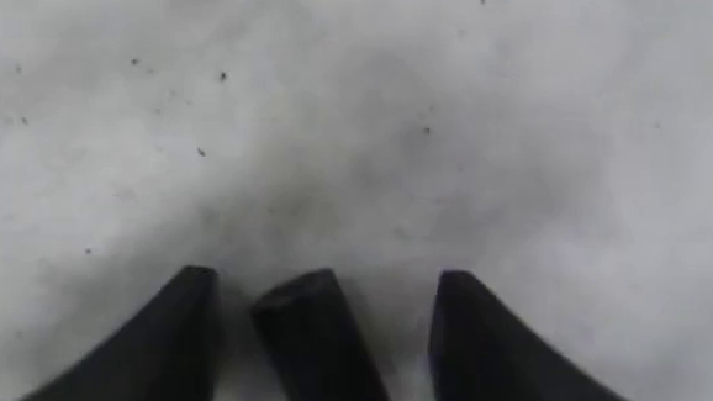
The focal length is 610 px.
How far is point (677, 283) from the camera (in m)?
0.140
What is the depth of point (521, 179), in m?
0.137
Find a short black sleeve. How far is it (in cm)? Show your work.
Location: (323, 374)
Opposite edges: (286, 396), (372, 358)
Size in pixels = √((372 - 286)² + (396 - 358)²) = 94 px
Real size ≈ 1.8 cm
Depth = focal length · real size / size in pixels = 610 · 1.8 / 94 = 11.7 cm
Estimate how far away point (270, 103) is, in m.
0.132
